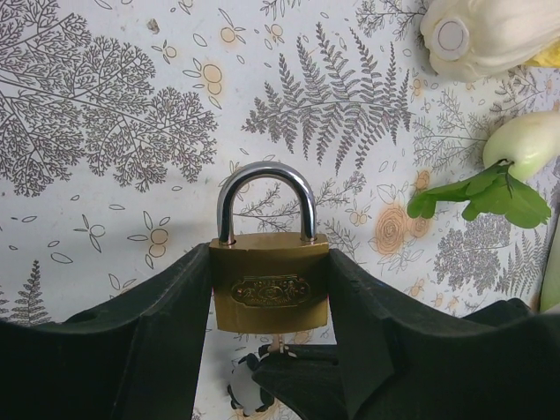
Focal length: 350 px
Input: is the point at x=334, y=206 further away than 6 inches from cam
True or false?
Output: true
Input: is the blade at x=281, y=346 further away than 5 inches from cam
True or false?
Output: true
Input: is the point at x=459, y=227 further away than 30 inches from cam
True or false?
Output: false
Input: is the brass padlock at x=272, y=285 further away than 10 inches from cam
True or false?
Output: false
